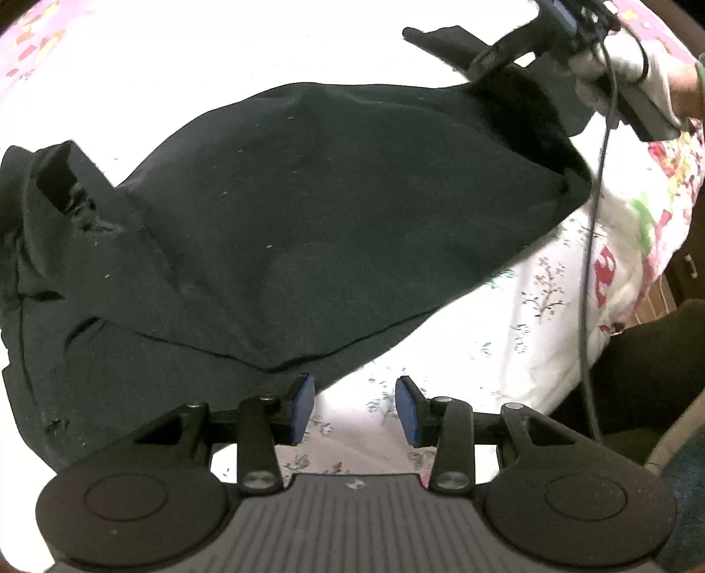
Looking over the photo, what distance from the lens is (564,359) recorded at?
0.806 ft

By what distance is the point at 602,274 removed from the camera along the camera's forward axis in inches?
10.51

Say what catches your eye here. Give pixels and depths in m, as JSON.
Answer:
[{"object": "bed", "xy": [542, 335], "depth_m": 0.246}, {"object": "black pants", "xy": [335, 229], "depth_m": 0.220}]

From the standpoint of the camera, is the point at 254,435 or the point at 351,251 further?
the point at 351,251

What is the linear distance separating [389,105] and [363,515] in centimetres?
26.1

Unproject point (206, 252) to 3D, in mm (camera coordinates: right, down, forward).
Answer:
(-100, -35, 200)

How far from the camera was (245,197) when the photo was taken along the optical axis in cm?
20.9

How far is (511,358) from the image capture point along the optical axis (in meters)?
0.239

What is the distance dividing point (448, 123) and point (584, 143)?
24.6 cm

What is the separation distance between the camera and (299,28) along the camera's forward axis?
278 mm

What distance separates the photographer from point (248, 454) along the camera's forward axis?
69 mm

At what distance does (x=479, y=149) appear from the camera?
9.09 inches

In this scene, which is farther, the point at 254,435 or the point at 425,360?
the point at 425,360

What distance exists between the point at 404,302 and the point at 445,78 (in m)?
0.264

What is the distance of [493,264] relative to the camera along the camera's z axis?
23.5 centimetres

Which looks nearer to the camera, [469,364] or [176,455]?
[176,455]

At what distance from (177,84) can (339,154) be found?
0.707 feet

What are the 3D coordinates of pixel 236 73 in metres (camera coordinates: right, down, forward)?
(-0.123, -0.236, 0.255)
